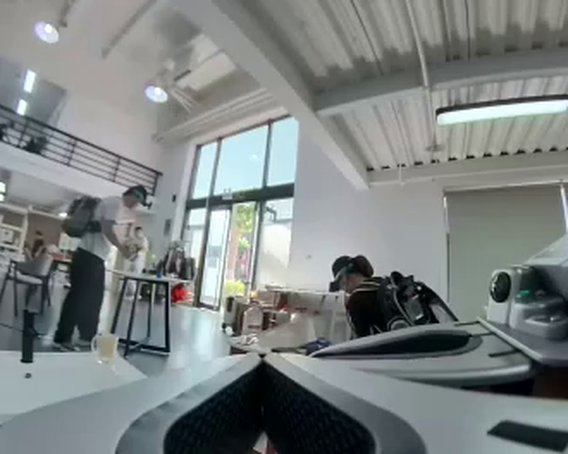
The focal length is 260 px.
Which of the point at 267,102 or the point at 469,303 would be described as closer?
the point at 469,303

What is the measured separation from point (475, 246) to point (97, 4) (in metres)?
8.315

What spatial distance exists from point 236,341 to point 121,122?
735.3cm

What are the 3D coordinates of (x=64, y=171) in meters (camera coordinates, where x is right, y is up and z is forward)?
(-5.065, 1.299, 4.814)

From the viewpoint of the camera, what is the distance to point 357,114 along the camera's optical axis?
8.711 feet

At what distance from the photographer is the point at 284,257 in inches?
192.37

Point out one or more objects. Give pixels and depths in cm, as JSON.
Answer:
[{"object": "cup", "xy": [107, 346], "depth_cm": 77.4}]

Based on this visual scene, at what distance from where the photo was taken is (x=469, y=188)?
11.003ft

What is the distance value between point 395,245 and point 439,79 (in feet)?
7.906

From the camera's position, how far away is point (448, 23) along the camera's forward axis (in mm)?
1407

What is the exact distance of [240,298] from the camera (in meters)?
4.072

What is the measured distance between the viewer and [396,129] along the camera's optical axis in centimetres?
286.2

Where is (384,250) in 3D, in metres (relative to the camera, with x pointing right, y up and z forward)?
(1.478, -0.342, 3.730)

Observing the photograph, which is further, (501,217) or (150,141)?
(150,141)

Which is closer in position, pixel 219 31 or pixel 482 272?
pixel 219 31

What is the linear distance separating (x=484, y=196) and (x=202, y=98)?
6.499 m

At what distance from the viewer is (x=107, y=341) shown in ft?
2.550

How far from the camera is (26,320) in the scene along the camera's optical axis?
1.876ft
